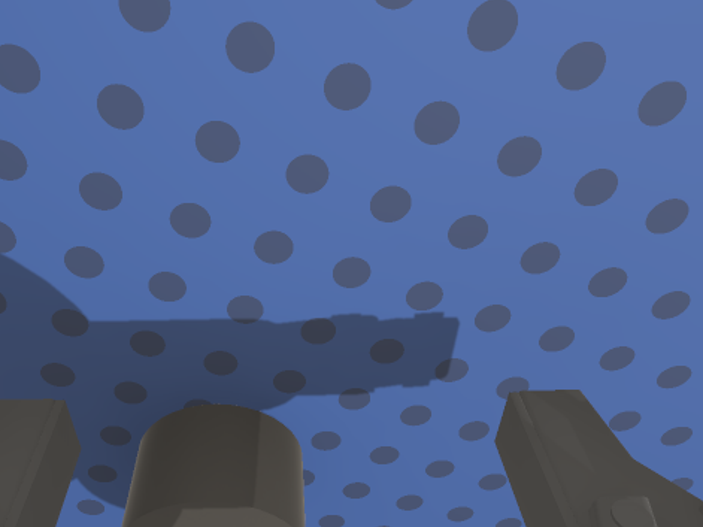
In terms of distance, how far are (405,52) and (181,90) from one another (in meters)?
0.032

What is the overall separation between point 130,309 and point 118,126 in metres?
0.035

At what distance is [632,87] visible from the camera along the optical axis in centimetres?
9.0

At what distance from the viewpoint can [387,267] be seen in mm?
104

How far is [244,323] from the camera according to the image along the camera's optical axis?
108 millimetres

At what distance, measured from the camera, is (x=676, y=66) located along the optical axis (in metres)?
0.089

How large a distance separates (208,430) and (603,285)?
0.259 ft

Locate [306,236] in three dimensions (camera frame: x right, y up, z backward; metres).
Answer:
(-0.008, 0.004, -0.099)

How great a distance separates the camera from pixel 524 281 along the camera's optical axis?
10.9 centimetres

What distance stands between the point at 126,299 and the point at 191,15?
0.050 meters

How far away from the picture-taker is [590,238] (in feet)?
0.344

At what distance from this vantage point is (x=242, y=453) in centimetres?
11.1

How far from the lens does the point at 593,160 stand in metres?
0.096

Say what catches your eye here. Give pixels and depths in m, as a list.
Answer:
- cap (215, 505): 0.102 m

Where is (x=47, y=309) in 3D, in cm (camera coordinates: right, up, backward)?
(-5.5, -0.8, -10.2)

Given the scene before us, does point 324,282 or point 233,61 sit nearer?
point 233,61
